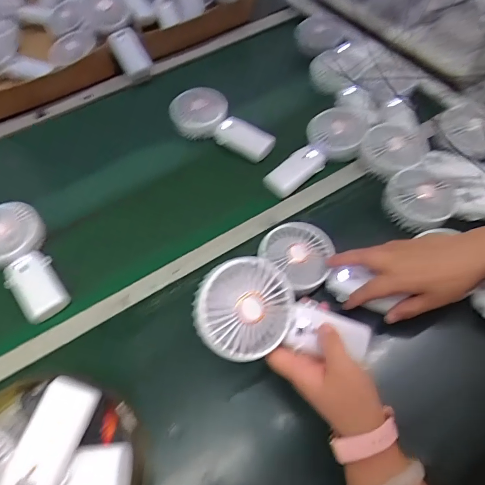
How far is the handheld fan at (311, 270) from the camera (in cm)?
46.6
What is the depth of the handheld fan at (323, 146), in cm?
58.6
